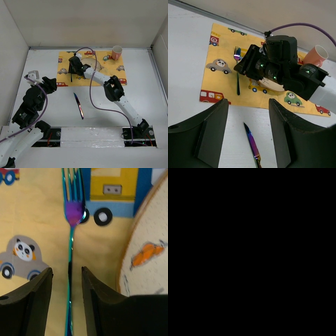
Query: What's the additional depth of the spot at (x=3, y=292) compared with the spot at (x=47, y=239)?
Result: 2.5 cm
Query: Distance of the spot at (x=85, y=170) from the lens?
Result: 14.4 cm
Query: Is the fork seen at (x=74, y=211) or is the plate seen at (x=160, y=253) the farther one from the camera?
Result: the fork
Query: how far away is the spot at (x=6, y=196) from the camera in this shot
Result: 17.7 cm
